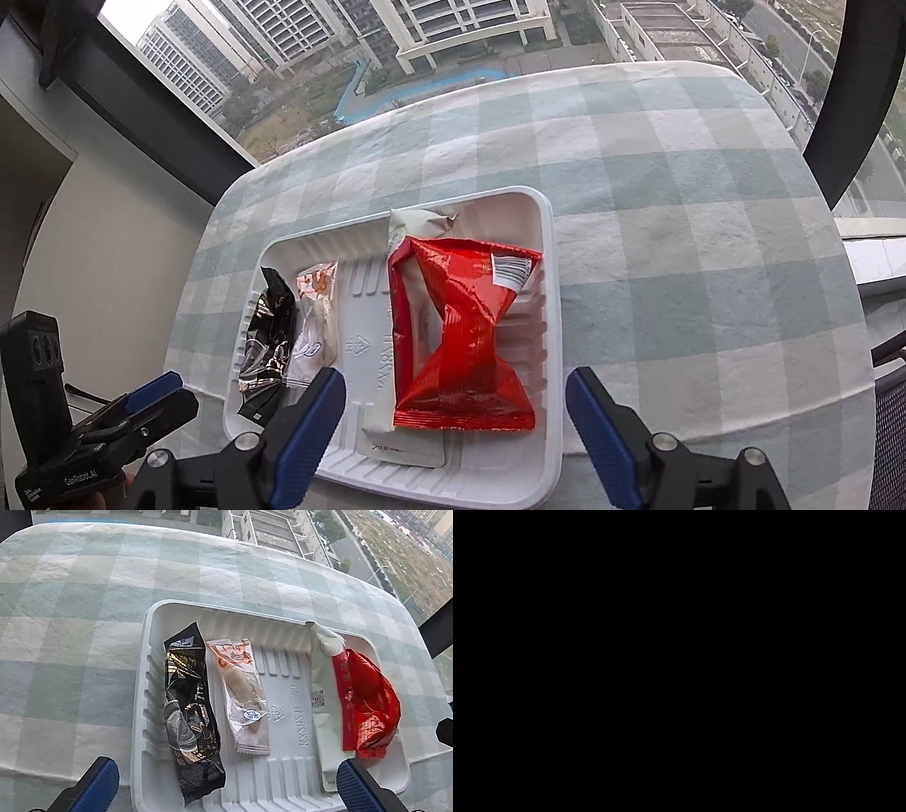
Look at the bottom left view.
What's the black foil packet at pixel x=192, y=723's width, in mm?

37

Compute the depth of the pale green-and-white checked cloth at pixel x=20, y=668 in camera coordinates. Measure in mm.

194

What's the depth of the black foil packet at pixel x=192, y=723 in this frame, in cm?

19.0

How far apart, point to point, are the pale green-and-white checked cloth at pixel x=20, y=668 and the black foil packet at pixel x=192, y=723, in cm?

17.4

